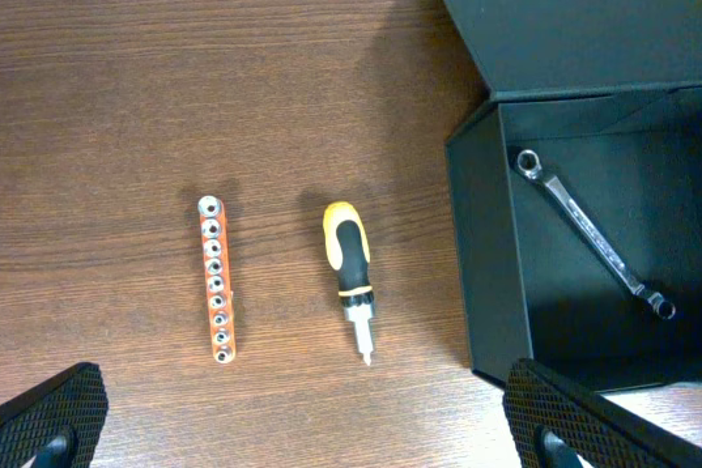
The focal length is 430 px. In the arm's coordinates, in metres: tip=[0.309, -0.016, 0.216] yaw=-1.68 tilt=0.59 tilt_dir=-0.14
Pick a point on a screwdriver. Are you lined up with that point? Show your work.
Screwdriver: at (347, 243)
Spot straight below the gripper: (300, 318)
Error right in the picture ~ 0.031 m
Error up in the picture ~ 0.054 m
Picture right, in the arm's axes = (cos(yaw), sin(yaw)) = (cos(-1.68), sin(-1.68)) = (-0.109, -0.994)
Picture up, in the arm's axes = (-sin(yaw), cos(yaw)) = (0.994, -0.109)
Move = error right * picture right + error up * picture up = 0.031 * (-0.109, -0.994) + 0.054 * (0.994, -0.109) = (0.050, -0.037) m
New position = tip + move = (0.309, -0.016) + (0.050, -0.037) = (0.359, -0.053) m
Length of the move = sqrt(0.050**2 + (-0.037)**2) = 0.062 m
Lined up (within 0.02 m)? 0.062 >= 0.02, so no
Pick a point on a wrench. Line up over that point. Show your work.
Wrench: at (530, 167)
Spot straight below the gripper: (300, 318)
Error right in the picture ~ 0.180 m
Error up in the picture ~ 0.119 m
Picture right, in the arm's axes = (cos(yaw), sin(yaw)) = (cos(-1.68), sin(-1.68)) = (-0.109, -0.994)
Picture up, in the arm's axes = (-sin(yaw), cos(yaw)) = (0.994, -0.109)
Move = error right * picture right + error up * picture up = 0.180 * (-0.109, -0.994) + 0.119 * (0.994, -0.109) = (0.099, -0.192) m
New position = tip + move = (0.309, -0.016) + (0.099, -0.192) = (0.408, -0.208) m
Length of the move = sqrt(0.099**2 + (-0.192)**2) = 0.216 m
Lined up before the move (within 0.02 m)? 0.216 >= 0.02, so no
